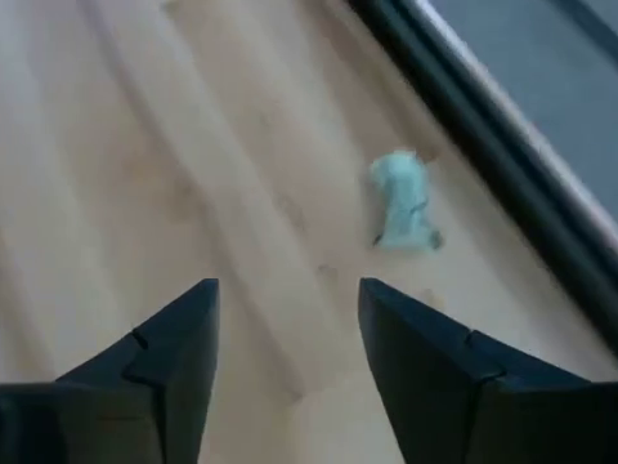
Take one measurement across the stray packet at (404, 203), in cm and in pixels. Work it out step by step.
True size: about 4.9 cm
Opposite edges: (401, 149), (408, 248)
Size in pixels = sqrt((408 - 401)^2 + (248 - 149)^2) = 99 px
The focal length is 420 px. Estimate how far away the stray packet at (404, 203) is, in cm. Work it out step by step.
Depth = focal length * true size / size in pixels = 420 * 4.9 / 99 = 20.8 cm
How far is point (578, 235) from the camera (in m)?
0.183
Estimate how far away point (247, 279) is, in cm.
20.0
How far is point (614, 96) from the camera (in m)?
0.704
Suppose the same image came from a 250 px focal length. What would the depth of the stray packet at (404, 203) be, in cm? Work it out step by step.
Depth = focal length * true size / size in pixels = 250 * 4.9 / 99 = 12.4 cm
